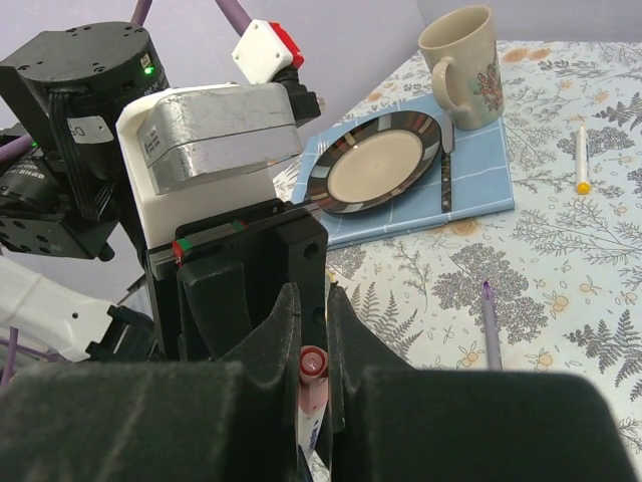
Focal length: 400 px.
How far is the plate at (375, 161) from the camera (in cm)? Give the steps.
Real size ≈ 21.6 cm
Edges: (309, 197), (438, 127)
Size in pixels = √((438 − 309)² + (197 − 127)²) = 147 px
Distance = focal length × real size / size in pixels = 400 × 21.6 / 147 = 58.8 cm
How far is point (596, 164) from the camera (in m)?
0.424
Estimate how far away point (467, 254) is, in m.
0.436
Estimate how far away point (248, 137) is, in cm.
11.9
